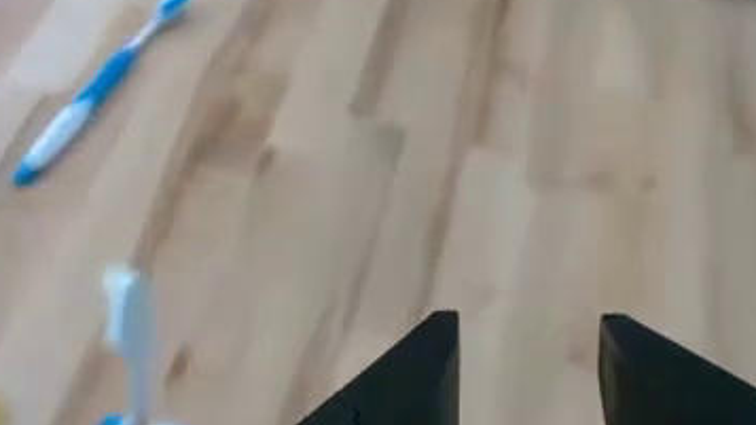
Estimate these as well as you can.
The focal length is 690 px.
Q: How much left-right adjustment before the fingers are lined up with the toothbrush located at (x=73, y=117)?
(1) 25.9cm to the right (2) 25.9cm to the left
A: (2) 25.9cm to the left
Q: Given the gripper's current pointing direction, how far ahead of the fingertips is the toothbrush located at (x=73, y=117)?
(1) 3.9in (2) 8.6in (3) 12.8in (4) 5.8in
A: (3) 12.8in
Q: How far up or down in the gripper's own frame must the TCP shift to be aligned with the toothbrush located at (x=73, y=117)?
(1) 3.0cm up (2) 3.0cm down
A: (2) 3.0cm down
